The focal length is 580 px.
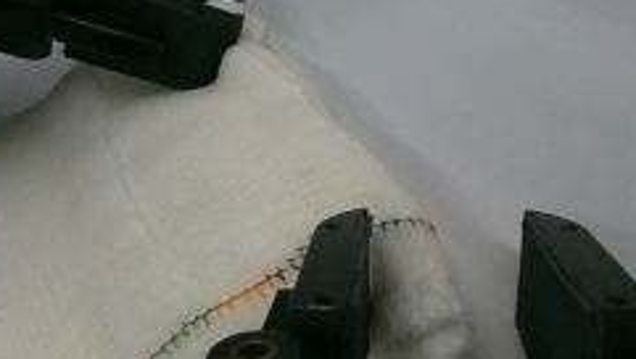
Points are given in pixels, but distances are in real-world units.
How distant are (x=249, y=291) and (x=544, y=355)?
4.9cm

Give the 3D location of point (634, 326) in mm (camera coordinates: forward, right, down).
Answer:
(60, 36, 17)

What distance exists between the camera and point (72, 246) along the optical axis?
0.133m

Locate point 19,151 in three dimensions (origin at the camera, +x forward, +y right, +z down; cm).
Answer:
(17.6, -8.3, -0.7)

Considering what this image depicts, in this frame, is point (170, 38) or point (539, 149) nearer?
point (539, 149)

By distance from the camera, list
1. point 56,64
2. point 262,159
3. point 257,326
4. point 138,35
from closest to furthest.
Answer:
point 257,326, point 262,159, point 138,35, point 56,64

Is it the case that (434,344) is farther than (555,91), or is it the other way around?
(555,91)

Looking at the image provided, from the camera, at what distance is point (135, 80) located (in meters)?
0.169

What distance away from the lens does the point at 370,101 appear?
0.152m

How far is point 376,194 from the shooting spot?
10.2 centimetres

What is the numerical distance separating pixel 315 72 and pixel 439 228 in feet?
0.213

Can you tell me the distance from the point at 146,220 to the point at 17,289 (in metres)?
0.035

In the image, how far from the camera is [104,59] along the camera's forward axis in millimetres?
152

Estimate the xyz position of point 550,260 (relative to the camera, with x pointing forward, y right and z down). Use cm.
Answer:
(7.4, 3.2, 1.1)

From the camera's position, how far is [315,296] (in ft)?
0.236

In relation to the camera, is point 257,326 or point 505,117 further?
point 505,117

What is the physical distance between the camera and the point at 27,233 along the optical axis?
0.147 m

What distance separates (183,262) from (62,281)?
3.4 centimetres

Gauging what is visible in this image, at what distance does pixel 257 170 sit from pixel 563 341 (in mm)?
69

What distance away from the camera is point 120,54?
0.498 feet

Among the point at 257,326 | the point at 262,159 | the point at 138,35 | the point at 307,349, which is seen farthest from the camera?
the point at 138,35

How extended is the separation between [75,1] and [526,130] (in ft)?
0.360

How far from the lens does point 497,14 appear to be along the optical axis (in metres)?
0.153
